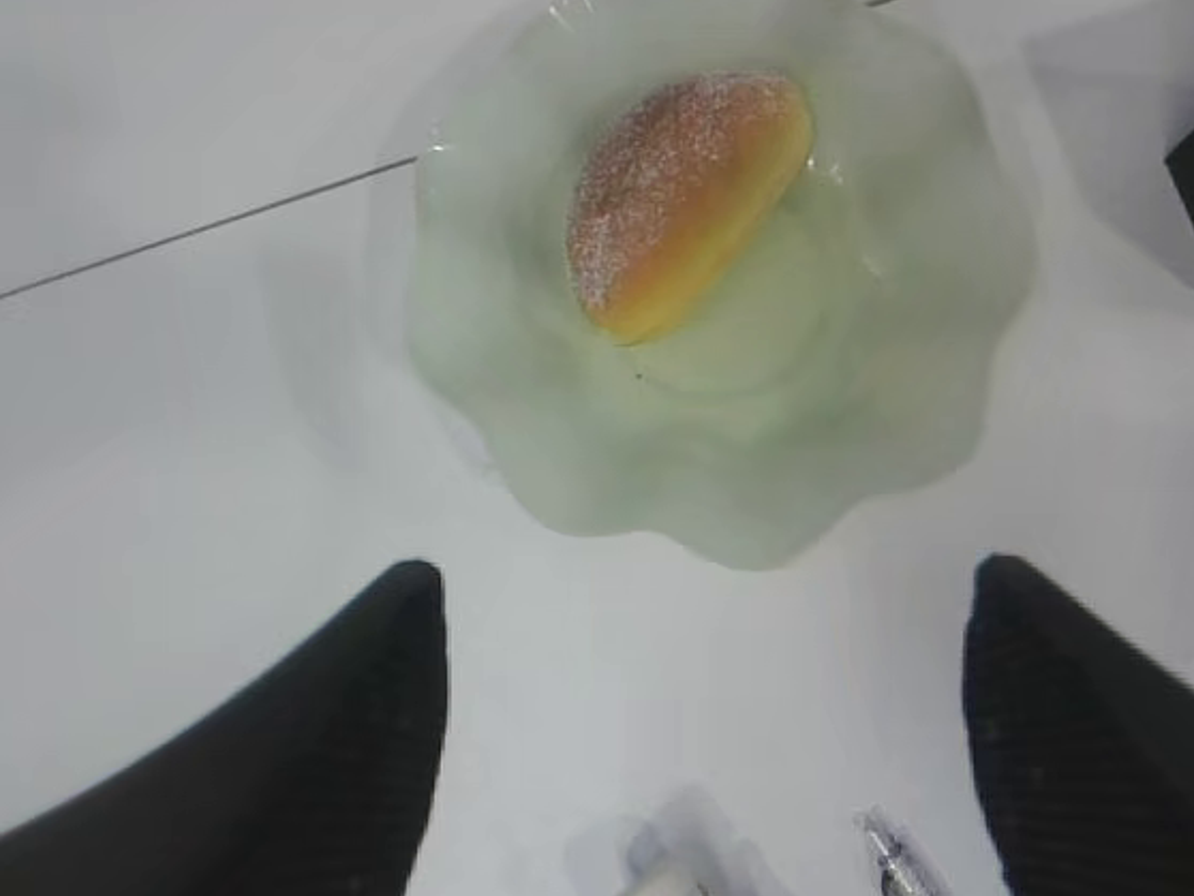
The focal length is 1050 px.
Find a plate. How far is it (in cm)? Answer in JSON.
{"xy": [516, 458], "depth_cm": 36.1}
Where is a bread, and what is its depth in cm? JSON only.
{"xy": [685, 199], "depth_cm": 36.1}
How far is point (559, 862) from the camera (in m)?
0.38
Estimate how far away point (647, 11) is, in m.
0.39
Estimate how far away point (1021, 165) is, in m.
0.42
